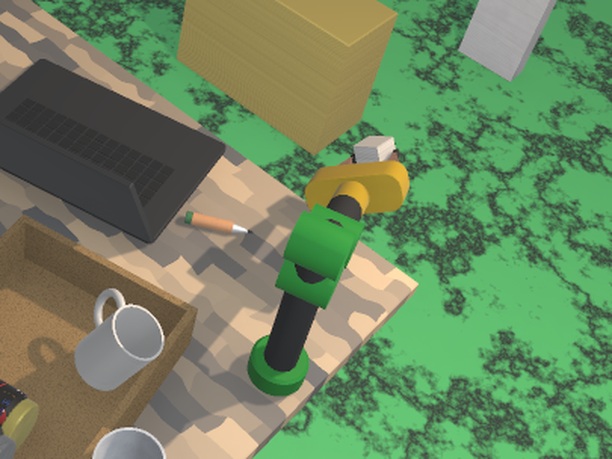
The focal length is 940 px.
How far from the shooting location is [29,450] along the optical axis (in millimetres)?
1060

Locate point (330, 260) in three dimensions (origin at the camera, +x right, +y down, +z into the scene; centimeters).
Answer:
(2.4, 3.1, 98.4)

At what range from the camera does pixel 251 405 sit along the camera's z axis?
1.169 metres

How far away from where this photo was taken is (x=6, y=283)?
1.197 m

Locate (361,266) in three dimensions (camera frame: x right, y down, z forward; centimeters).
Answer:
(7.8, 5.1, 135.7)

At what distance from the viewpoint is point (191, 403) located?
115.1 centimetres

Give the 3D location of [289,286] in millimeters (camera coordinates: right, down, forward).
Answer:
(-19, 62, 1045)

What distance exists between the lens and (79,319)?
1.187m

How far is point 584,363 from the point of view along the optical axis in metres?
2.432

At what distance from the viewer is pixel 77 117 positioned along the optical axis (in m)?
1.410

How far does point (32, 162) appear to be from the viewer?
1.201m

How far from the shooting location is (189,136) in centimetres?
143.6
